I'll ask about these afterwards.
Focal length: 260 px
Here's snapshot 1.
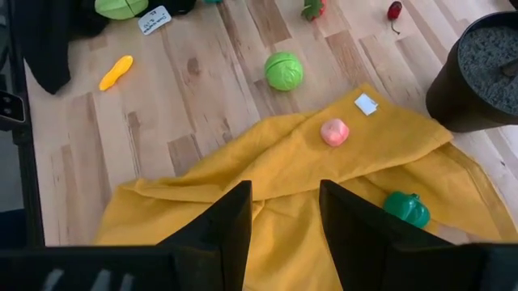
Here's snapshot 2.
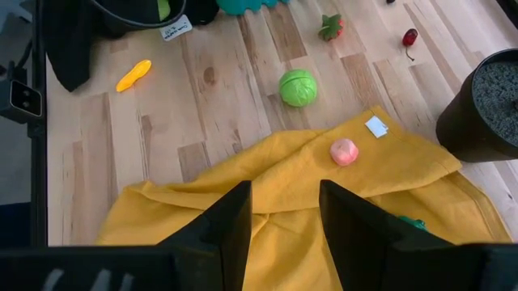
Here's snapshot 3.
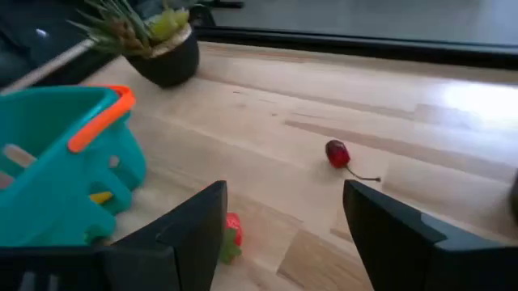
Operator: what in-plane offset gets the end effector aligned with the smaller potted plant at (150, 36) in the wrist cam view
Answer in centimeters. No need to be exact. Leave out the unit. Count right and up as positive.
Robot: -16, +7
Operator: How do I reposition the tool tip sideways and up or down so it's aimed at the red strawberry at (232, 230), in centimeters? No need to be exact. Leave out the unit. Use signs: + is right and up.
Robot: -3, -7
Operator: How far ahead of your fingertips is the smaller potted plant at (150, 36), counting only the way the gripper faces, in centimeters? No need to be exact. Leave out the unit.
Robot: 28
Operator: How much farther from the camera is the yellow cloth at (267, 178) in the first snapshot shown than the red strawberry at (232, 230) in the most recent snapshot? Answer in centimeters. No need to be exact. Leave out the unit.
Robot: 13
